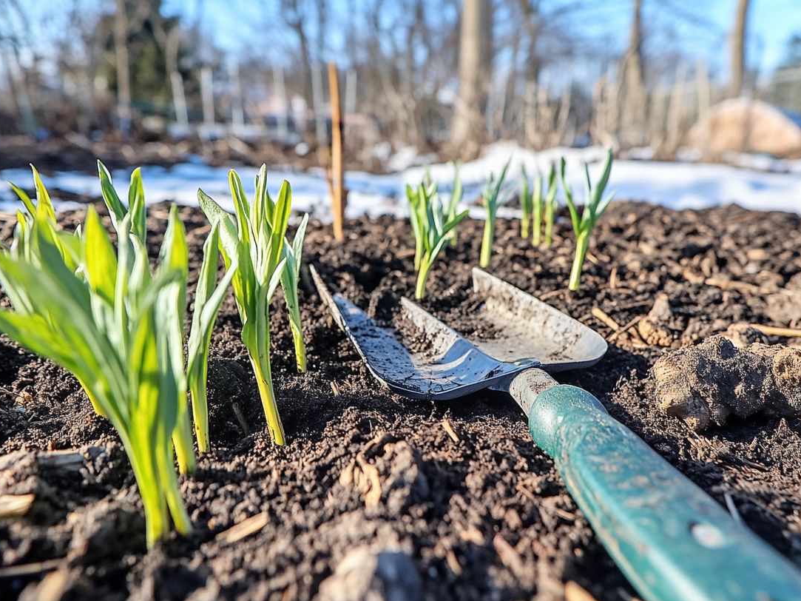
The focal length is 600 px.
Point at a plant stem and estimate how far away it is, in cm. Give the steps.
Location: (266, 372)
Opposite edges: (257, 299), (277, 443)
Size in pixels = sqrt((277 - 257)**2 + (443 - 299)**2) = 145 px
Physical size ~ 5.8 cm
Distance from the camera = focal length * physical size / size in pixels = 600 * 5.8 / 145 = 24.0 cm
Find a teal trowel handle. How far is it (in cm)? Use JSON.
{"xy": [659, 514], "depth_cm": 16.6}
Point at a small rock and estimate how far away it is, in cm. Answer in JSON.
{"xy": [735, 383], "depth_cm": 26.9}
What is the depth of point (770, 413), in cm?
27.0
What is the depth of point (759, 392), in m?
0.268
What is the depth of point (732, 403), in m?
0.266
